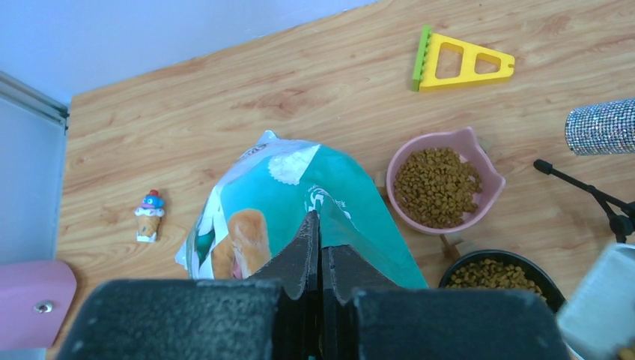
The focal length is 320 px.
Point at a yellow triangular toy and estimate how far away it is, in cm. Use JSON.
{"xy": [435, 41], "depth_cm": 48.8}
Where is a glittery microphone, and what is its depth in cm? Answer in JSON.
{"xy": [600, 123], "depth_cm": 22.8}
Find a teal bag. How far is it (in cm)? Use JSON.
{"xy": [252, 230], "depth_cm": 17.8}
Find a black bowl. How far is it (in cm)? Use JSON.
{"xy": [508, 258], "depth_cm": 35.3}
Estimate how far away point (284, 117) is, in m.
0.52
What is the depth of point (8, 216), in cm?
52.8
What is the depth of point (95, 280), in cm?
50.3
